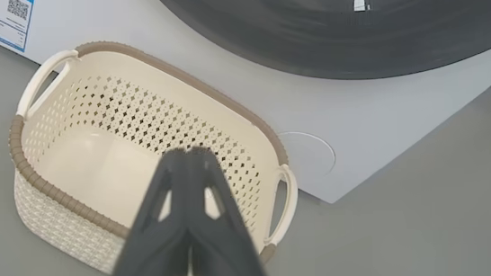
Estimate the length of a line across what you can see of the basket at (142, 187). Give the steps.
Actual size ~ 23.0 cm
Endpoints: (101, 270), (196, 79)
Apparent size = sqrt((196 - 101)**2 + (270 - 79)**2) = 213 px
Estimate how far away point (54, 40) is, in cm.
54.3
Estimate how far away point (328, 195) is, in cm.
63.6
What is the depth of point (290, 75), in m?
0.51
